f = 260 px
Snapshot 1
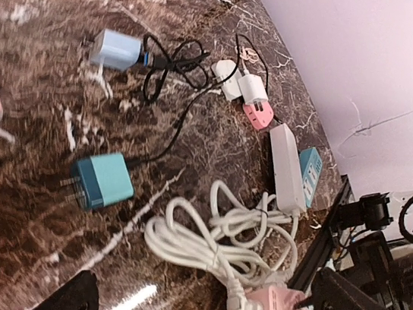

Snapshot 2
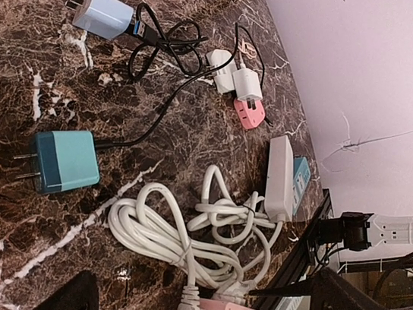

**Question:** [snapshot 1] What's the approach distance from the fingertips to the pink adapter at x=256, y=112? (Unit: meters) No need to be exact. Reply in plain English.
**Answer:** The pink adapter at x=256, y=112 lies ahead of the gripper tips, along the gripper axis, by 0.35 metres.

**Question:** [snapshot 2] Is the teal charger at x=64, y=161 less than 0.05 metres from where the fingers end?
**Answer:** no

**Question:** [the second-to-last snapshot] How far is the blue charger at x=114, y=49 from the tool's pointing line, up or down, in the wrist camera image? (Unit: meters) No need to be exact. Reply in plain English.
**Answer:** According to the wrist camera, the blue charger at x=114, y=49 sits relative to the claw's center line at 0.08 metres up.

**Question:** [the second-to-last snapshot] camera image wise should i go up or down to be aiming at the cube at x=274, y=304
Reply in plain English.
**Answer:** For the jaws to point directly at the cube at x=274, y=304, the camera frame direction is down.

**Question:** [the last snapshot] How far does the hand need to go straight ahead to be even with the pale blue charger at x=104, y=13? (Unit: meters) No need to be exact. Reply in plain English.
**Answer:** In the gripper's forward direction, the gap from the tips to the pale blue charger at x=104, y=13 measures 0.15 metres.

